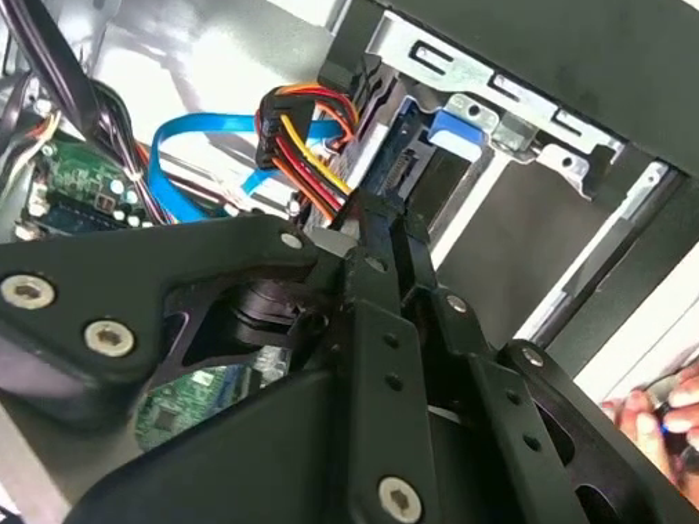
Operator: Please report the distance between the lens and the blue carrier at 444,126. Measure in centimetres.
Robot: About 16.9 cm.
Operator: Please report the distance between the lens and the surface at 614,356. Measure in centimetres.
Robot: About 42.5 cm.
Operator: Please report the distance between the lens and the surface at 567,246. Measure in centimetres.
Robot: About 20.1 cm.
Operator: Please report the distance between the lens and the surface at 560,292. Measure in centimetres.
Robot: About 19.0 cm.
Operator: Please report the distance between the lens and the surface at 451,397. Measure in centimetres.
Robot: About 10.7 cm.
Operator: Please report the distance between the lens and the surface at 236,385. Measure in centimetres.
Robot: About 37.1 cm.
